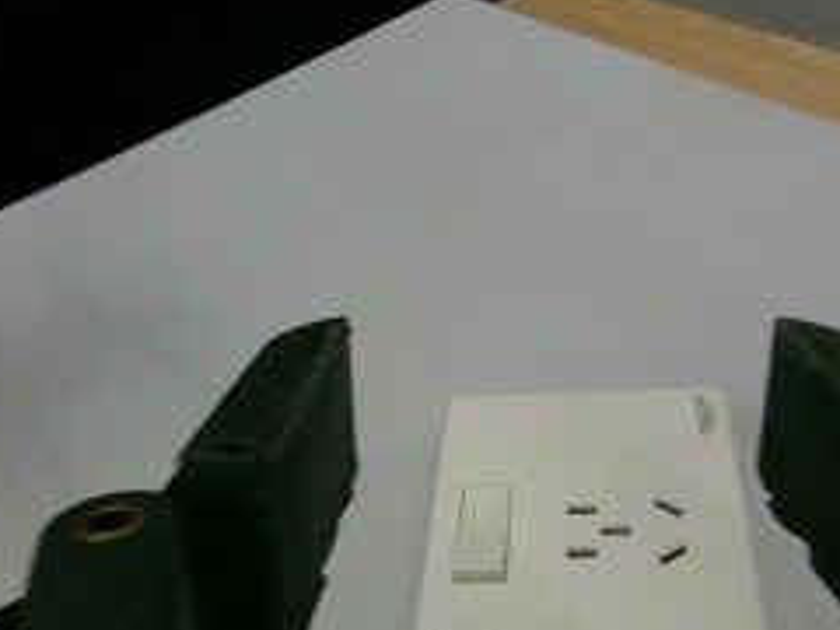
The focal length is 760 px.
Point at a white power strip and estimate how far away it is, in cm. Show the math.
Location: (589, 628)
Opposite edges: (428, 565), (750, 565)
Size in pixels = 750 − 428 = 322 px
Real size ≈ 8.2 cm
Distance = focal length × real size ÷ size in pixels = 760 × 8.2 ÷ 322 = 19.4 cm
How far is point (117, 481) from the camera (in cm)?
26.8
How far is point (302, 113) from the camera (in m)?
0.444
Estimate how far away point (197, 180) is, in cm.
40.7
